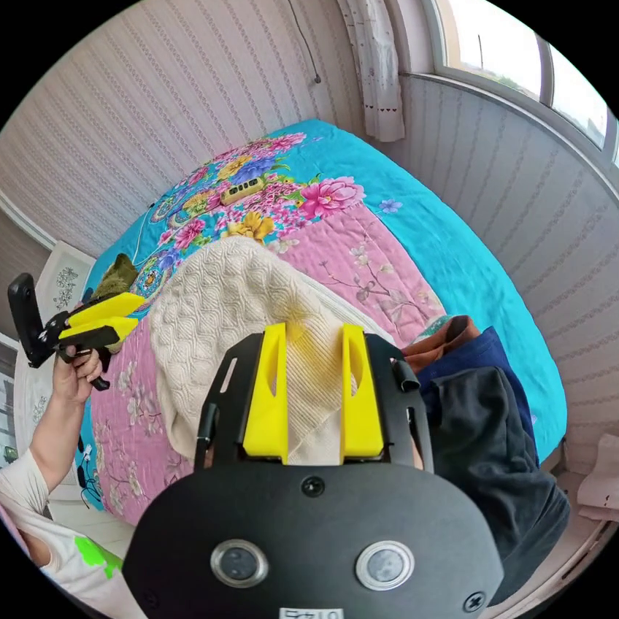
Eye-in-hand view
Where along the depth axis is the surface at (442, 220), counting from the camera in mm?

389 mm

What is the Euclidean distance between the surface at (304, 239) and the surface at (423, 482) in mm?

460 mm

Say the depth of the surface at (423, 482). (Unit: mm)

38 mm

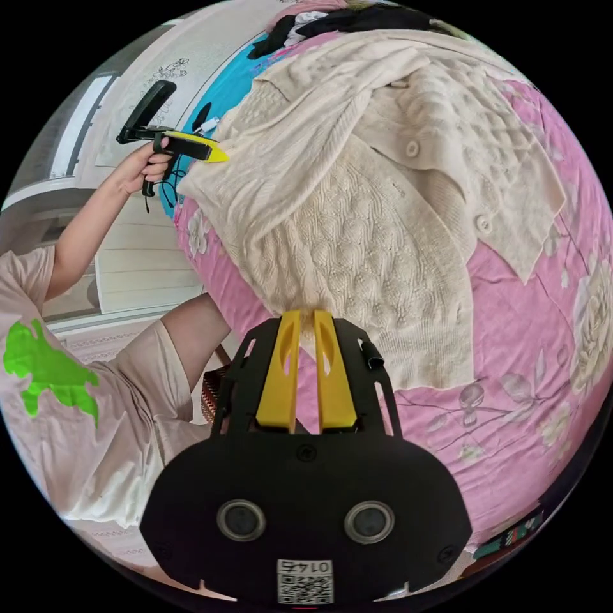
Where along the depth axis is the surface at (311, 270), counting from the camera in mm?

195 mm

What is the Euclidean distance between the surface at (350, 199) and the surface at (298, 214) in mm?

64 mm

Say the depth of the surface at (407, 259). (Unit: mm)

144 mm

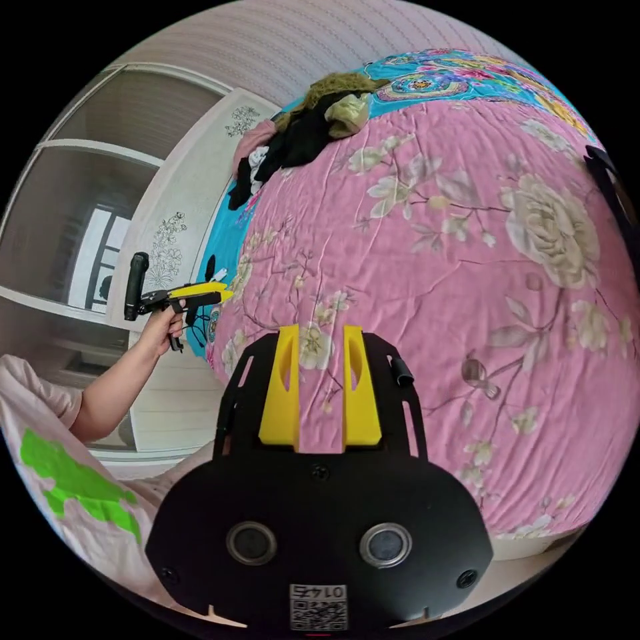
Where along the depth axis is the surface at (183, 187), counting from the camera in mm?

726 mm

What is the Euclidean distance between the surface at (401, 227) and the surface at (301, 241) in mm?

224 mm

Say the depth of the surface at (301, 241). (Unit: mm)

398 mm

